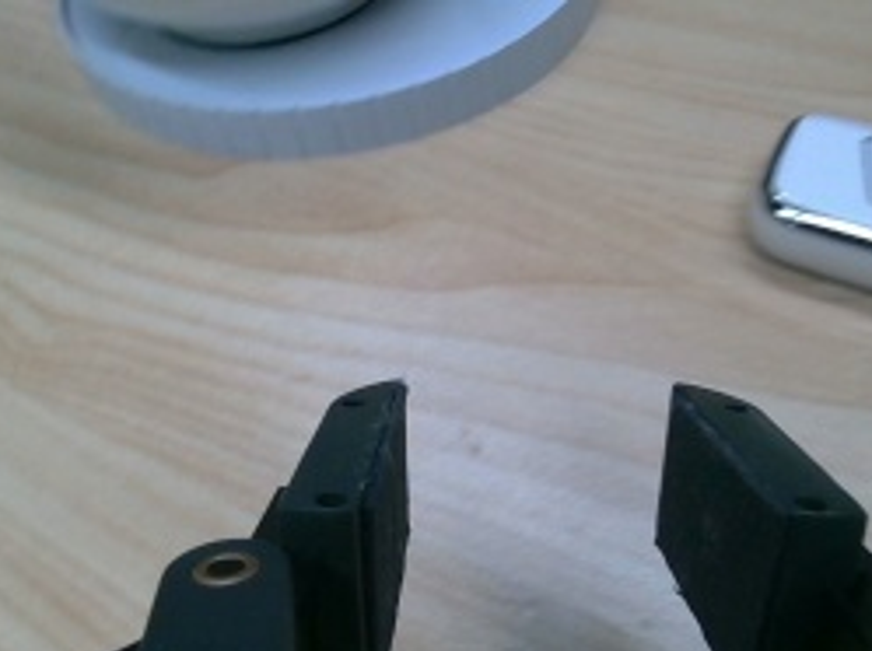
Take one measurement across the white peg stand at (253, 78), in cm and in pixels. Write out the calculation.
Real span ~ 12.4 cm
Opposite edges: (92, 78), (537, 78)
Apparent span = 537 - 92 = 445 px
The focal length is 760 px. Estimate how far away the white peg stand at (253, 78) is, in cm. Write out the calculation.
Distance = focal length * real span / apparent span = 760 * 12.4 / 445 = 21.2 cm
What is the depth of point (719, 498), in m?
0.085
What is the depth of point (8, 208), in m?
0.201
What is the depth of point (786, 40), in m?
0.215
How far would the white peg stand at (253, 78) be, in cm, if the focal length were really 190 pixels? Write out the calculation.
Distance = focal length * real span / apparent span = 190 * 12.4 / 445 = 5.3 cm
